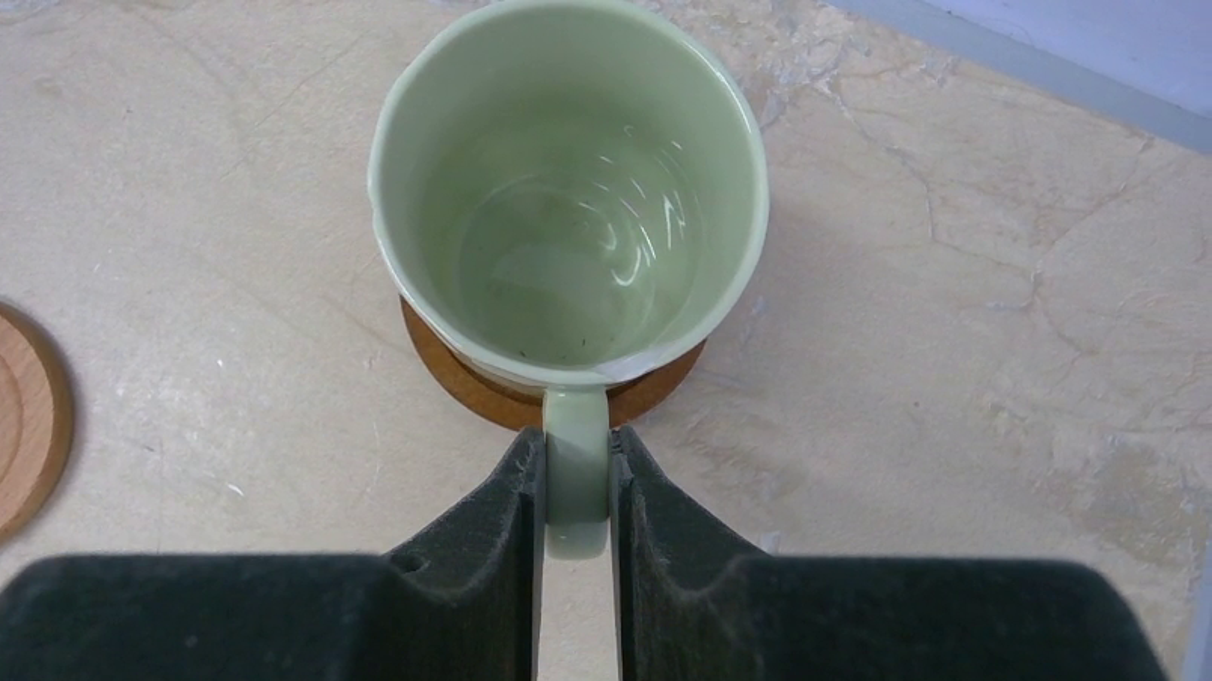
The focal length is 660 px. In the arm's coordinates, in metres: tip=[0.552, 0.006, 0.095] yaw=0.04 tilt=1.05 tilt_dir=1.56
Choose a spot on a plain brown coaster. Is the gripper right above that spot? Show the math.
Plain brown coaster: at (2, 390)
Going straight down, the gripper lands at: (578, 438)
Error right in the picture ≈ -0.179 m
Error up in the picture ≈ 0.018 m
Picture right, in the arm's axes = (cos(yaw), sin(yaw)) = (cos(0.04), sin(0.04)) = (0.999, 0.040)
Picture up, in the arm's axes = (-sin(yaw), cos(yaw)) = (-0.040, 0.999)
Move = error right × picture right + error up × picture up = -0.179 × (0.999, 0.040) + 0.018 × (-0.040, 0.999) = (-0.180, 0.011) m
New position = tip + move = (0.552, 0.006) + (-0.180, 0.011) = (0.372, 0.017) m
Distance to move = √((-0.180)² + 0.011²) = 0.180 m
Lined up (within 0.02 m)? 0.180 ≥ 0.02, so no
